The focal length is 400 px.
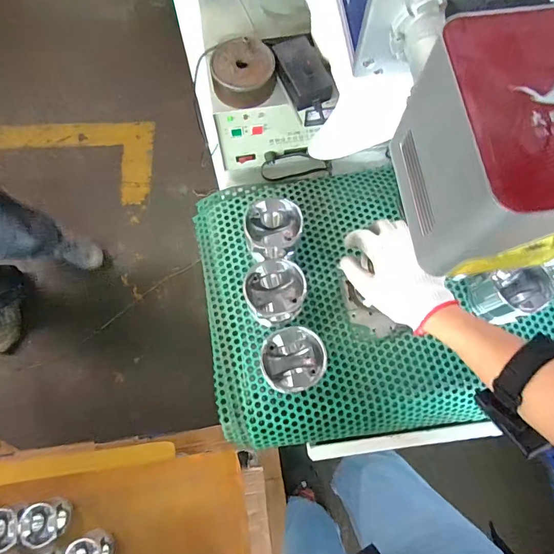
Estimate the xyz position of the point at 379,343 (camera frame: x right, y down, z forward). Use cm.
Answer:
(14.3, 9.2, 55.3)

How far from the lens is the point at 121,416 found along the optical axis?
1.199m

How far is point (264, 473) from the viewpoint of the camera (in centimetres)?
101.3

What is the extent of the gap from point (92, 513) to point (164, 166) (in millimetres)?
1102

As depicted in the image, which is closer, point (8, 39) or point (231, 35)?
point (231, 35)

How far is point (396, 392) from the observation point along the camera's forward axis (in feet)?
1.749

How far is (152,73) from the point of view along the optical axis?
1.755 metres

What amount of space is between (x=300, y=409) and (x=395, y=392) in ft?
0.422

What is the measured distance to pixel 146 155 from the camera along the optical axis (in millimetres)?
1467

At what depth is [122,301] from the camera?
1315mm

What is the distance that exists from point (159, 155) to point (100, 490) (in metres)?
1.096

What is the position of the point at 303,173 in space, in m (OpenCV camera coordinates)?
(0.043, -0.167, 0.640)

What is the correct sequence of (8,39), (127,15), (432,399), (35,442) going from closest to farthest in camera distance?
(432,399), (35,442), (8,39), (127,15)

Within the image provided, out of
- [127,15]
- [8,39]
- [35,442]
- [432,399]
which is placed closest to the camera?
[432,399]

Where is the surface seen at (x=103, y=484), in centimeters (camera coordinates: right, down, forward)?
(-40.2, 48.0, 91.7)

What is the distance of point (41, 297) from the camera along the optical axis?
50.17 inches

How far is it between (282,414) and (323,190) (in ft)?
1.115

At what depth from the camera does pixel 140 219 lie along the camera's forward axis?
55.24 inches

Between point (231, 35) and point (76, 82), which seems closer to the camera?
point (231, 35)

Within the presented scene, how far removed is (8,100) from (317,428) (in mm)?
1665

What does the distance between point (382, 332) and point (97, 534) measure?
749 millimetres

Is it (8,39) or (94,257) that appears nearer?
(94,257)

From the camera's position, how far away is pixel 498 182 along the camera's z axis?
0.599 feet
